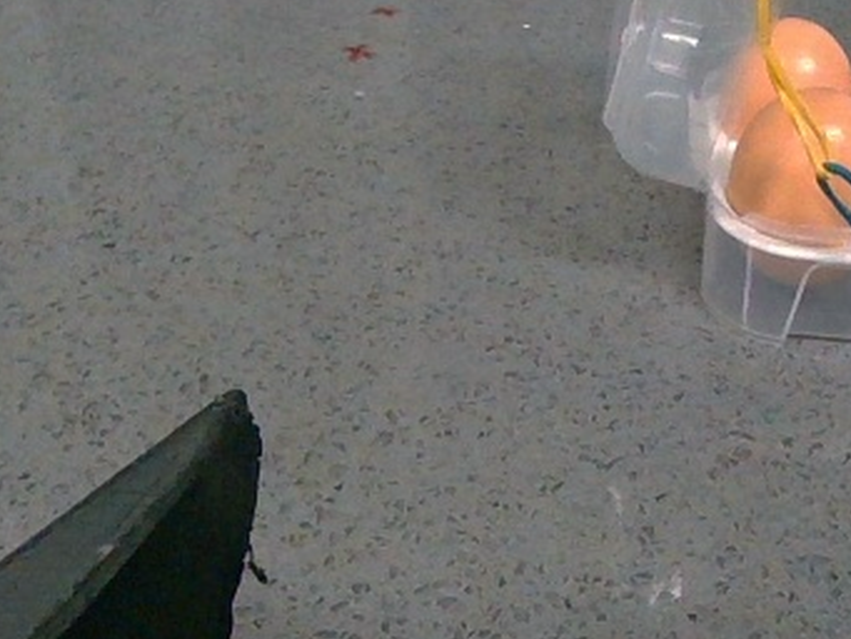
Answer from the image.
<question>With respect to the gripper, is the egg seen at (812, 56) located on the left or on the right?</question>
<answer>Right, no doubt.</answer>
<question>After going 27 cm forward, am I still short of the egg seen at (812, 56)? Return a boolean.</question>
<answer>false</answer>
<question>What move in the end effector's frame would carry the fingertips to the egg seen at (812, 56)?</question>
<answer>Move 5.9 cm to the right, 3.3 cm down and 19.3 cm forward.</answer>
